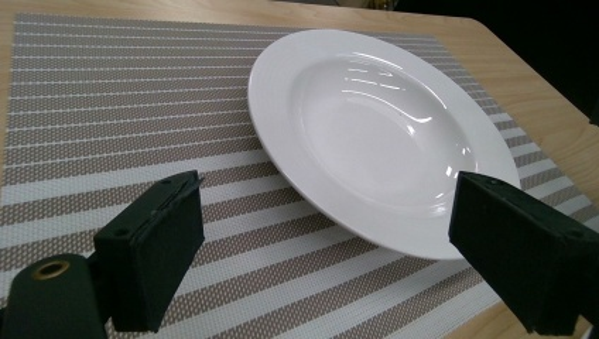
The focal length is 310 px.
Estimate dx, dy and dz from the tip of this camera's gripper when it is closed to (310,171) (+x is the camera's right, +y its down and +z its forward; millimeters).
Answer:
(-4, -6, 61)

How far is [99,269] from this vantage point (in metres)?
0.063

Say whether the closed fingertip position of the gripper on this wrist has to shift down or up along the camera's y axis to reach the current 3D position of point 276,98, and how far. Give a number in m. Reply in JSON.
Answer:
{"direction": "up", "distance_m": 0.054}

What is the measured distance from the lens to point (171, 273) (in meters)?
0.076

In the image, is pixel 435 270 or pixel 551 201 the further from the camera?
pixel 551 201

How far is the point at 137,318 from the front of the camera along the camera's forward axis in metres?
0.066

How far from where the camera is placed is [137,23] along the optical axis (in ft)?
0.832

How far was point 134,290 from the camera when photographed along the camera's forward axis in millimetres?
64

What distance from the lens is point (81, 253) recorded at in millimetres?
145

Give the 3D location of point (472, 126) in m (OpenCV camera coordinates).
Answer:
(0.145, -0.036, 0.256)

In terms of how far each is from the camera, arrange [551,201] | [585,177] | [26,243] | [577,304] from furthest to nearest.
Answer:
[585,177] → [551,201] → [26,243] → [577,304]

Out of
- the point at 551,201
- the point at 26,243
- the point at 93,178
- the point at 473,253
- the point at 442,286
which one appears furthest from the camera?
the point at 551,201

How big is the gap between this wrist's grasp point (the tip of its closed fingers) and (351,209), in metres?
0.058

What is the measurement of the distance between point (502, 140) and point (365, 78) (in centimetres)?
12.4

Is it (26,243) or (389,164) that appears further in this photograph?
(389,164)

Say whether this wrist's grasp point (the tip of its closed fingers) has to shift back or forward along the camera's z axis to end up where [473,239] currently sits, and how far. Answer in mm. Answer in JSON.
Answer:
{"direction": "back", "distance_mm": 28}

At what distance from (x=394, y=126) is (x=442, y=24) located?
0.971ft

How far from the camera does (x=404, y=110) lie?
10.89 inches

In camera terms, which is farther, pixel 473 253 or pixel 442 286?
pixel 442 286

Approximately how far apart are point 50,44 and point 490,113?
0.415 metres

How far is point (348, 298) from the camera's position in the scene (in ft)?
0.566

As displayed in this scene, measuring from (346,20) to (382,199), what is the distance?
0.257 m

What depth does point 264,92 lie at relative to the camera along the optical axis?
0.644 ft

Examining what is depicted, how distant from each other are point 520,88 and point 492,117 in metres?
0.120

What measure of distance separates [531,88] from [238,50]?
406 millimetres

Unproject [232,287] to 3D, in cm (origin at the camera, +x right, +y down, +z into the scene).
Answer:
(-3.5, 6.1, 15.8)

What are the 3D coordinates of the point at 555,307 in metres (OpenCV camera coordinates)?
(0.055, 0.029, 0.065)
